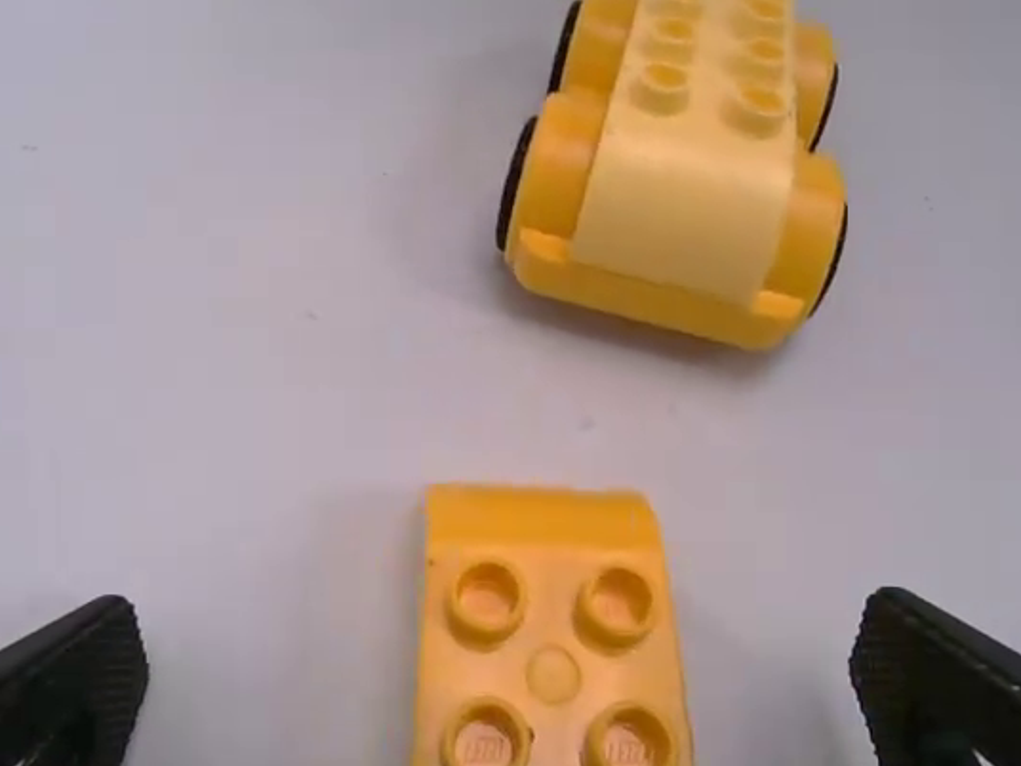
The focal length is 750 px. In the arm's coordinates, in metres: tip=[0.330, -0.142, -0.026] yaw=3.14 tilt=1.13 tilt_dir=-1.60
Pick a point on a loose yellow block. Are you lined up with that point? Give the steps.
Loose yellow block: at (551, 730)
Where the gripper would land if it went straight down: (502, 635)
Gap right in the image ~ 0.005 m
Gap up in the image ~ -0.013 m
Image right, in the arm's axes = (cos(yaw), sin(yaw)) = (cos(3.14), sin(3.14)) = (-1.000, 0.002)
Image up, in the arm's axes = (-sin(yaw), cos(yaw)) = (-0.002, -1.000)
Move = gap right * image right + gap up * image up = 0.005 * (-1.000, 0.002) + (-0.013) * (-0.002, -1.000) = (-0.005, 0.013) m
Target = tip + move = (0.330, -0.142) + (-0.005, 0.013) = (0.325, -0.129) m
Distance to move = sqrt((-0.005)**2 + 0.013**2) = 0.014 m
Lined up (within 0.02 m)? 0.014 < 0.02, so yes
